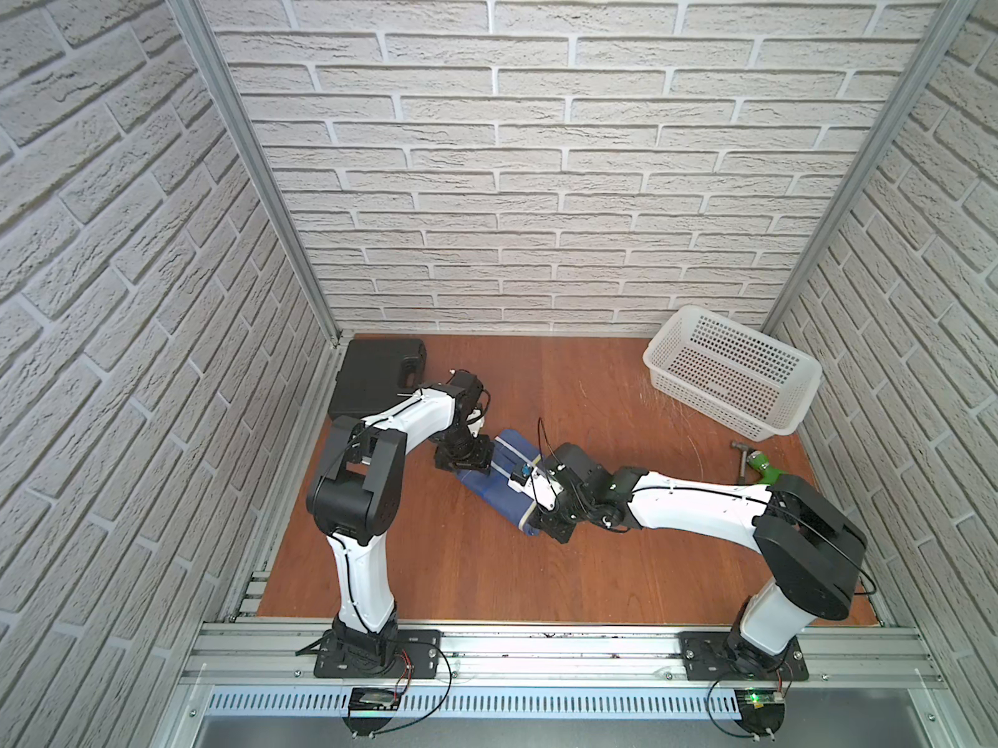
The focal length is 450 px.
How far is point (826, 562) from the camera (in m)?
0.46
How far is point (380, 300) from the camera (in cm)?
118.9
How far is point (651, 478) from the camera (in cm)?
62.7
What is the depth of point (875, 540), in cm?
87.8
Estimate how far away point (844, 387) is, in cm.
95.3
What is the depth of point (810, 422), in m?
1.07
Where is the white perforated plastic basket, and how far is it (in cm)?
(753, 384), 112.0 cm
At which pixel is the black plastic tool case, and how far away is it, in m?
(373, 371), 1.071 m
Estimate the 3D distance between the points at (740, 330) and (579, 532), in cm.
64.2
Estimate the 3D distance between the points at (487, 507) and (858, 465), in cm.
76.0
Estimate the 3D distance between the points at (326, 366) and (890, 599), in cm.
135.0
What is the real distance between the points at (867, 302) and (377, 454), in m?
0.96
